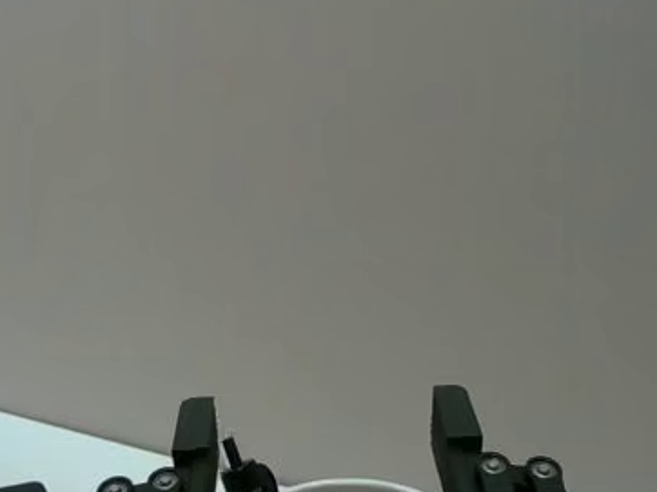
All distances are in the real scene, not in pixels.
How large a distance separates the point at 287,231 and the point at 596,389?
0.159 metres

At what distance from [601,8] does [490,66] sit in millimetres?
46

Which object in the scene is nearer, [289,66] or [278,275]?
[289,66]

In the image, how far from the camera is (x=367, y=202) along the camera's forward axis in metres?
0.331

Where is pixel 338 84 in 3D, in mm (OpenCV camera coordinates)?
(4, -71, 313)

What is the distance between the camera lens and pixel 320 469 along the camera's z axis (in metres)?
0.408

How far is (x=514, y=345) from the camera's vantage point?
1.084ft

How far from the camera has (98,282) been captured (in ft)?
1.366

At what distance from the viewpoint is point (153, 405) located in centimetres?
43.7

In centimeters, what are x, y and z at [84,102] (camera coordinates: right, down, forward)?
(-12.9, -7.6, 37.0)

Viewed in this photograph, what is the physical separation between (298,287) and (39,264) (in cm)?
17.4

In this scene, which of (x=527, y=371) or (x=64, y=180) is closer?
(x=527, y=371)

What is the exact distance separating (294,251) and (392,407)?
0.095 meters

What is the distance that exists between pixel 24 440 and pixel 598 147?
0.380 m

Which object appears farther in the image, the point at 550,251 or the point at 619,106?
the point at 550,251

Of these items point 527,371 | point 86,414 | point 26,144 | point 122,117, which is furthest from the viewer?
point 86,414

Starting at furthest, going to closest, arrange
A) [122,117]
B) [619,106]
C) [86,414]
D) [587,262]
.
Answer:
[86,414]
[122,117]
[587,262]
[619,106]

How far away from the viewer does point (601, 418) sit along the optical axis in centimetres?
32.8

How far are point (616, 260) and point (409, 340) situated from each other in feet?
0.341

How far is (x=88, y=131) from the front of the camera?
377 millimetres

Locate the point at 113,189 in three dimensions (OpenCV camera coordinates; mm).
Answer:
(-117, -31, 385)

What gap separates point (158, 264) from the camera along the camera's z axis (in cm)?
39.4

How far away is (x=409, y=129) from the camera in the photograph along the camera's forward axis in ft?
1.014
